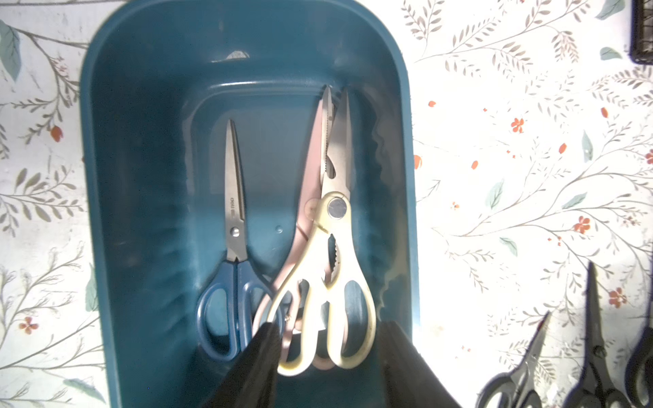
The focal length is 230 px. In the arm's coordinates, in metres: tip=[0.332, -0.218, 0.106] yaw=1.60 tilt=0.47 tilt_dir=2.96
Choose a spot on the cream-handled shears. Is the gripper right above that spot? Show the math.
Cream-handled shears: at (334, 255)
Spot straight below the gripper: (316, 276)
Gap right in the image ~ 0.014 m
Gap up in the image ~ 0.013 m
Image right, in the arm's axes = (cos(yaw), sin(yaw)) = (cos(1.60), sin(1.60)) = (-0.029, 1.000)
Image up, in the arm's axes = (-sin(yaw), cos(yaw)) = (-1.000, -0.029)
Move = gap right * image right + gap up * image up = 0.014 * (-0.029, 1.000) + 0.013 * (-1.000, -0.029) = (-0.013, 0.014) m
New position = tip + move = (0.332, -0.218) + (-0.013, 0.014) = (0.319, -0.204) m
Length of the move = sqrt((-0.013)**2 + 0.014**2) = 0.019 m
Lined up (within 0.02 m)? 0.019 < 0.02, so yes
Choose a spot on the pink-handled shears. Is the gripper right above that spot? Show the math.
Pink-handled shears: at (310, 165)
Spot straight below the gripper: (316, 276)
Gap right in the image ~ -0.003 m
Gap up in the image ~ 0.077 m
Image right, in the arm's axes = (cos(yaw), sin(yaw)) = (cos(1.60), sin(1.60)) = (-0.029, 1.000)
Image up, in the arm's axes = (-sin(yaw), cos(yaw)) = (-1.000, -0.029)
Move = gap right * image right + gap up * image up = -0.003 * (-0.029, 1.000) + 0.077 * (-1.000, -0.029) = (-0.077, -0.005) m
New position = tip + move = (0.332, -0.218) + (-0.077, -0.005) = (0.255, -0.223) m
Length of the move = sqrt((-0.077)**2 + (-0.005)**2) = 0.077 m
Lined up (within 0.02 m)? 0.077 >= 0.02, so no
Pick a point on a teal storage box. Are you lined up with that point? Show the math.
Teal storage box: at (141, 176)
Spot straight below the gripper: (316, 276)
Gap right in the image ~ -0.105 m
Gap up in the image ~ 0.066 m
Image right, in the arm's axes = (cos(yaw), sin(yaw)) = (cos(1.60), sin(1.60)) = (-0.029, 1.000)
Image up, in the arm's axes = (-sin(yaw), cos(yaw)) = (-1.000, -0.029)
Move = gap right * image right + gap up * image up = -0.105 * (-0.029, 1.000) + 0.066 * (-1.000, -0.029) = (-0.063, -0.107) m
New position = tip + move = (0.332, -0.218) + (-0.063, -0.107) = (0.269, -0.325) m
Length of the move = sqrt((-0.063)**2 + (-0.107)**2) = 0.124 m
Lined up (within 0.02 m)? 0.124 >= 0.02, so no
